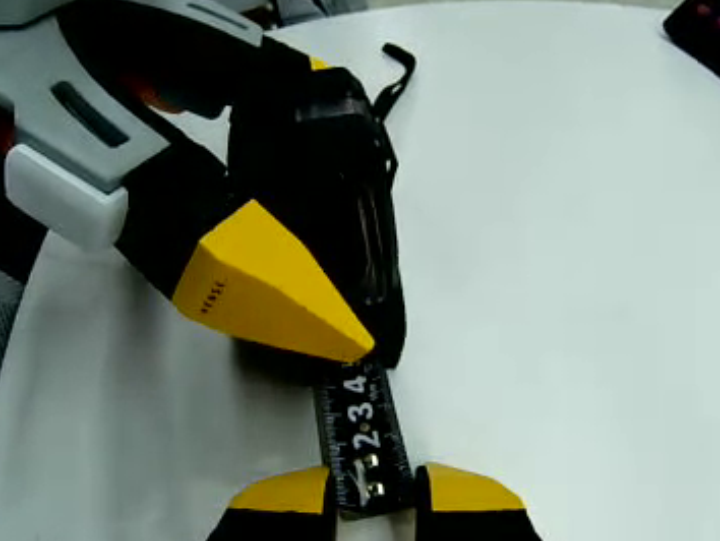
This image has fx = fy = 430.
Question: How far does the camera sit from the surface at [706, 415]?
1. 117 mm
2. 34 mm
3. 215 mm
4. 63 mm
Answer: 1

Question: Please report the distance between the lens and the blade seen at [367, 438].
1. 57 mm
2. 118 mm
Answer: 2

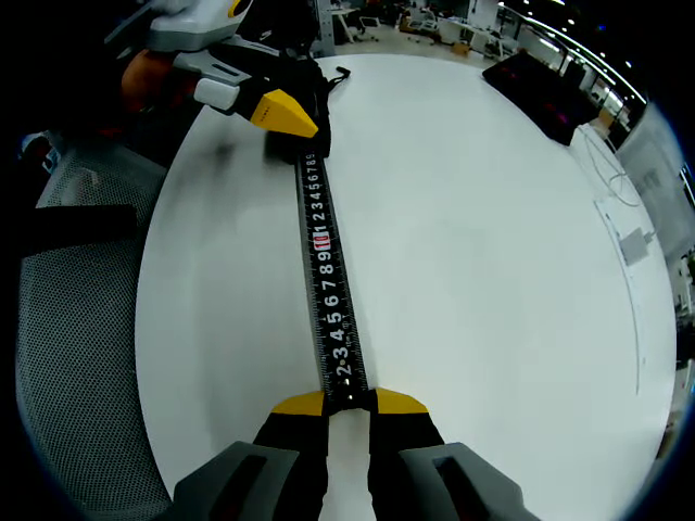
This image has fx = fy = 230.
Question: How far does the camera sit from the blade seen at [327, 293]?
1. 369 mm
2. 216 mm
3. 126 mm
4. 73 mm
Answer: 3

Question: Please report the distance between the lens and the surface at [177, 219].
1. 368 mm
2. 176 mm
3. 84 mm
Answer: 2

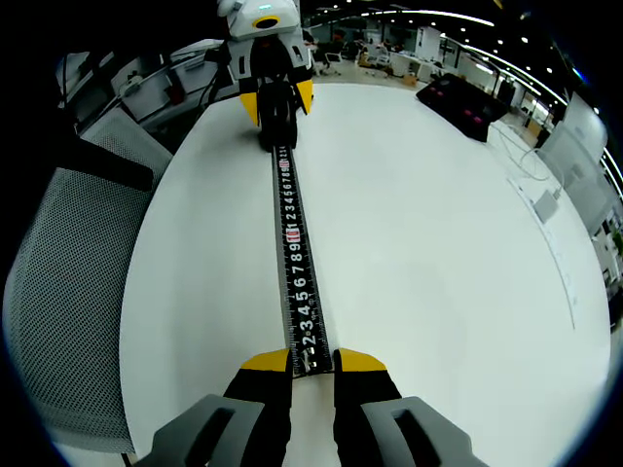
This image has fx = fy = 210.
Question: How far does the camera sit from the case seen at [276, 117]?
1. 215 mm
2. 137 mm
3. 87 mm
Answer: 1

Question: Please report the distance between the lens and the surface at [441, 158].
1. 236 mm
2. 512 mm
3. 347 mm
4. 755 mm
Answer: 1

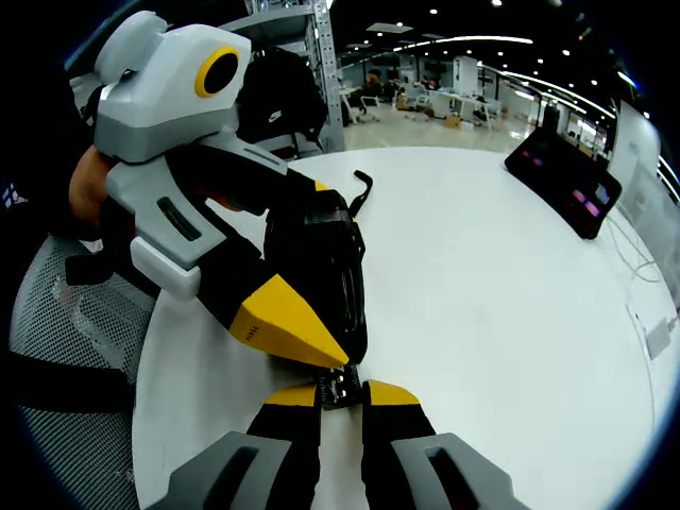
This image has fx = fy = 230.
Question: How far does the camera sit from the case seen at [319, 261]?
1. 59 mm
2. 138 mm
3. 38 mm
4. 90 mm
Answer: 4

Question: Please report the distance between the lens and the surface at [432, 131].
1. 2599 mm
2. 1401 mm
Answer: 1

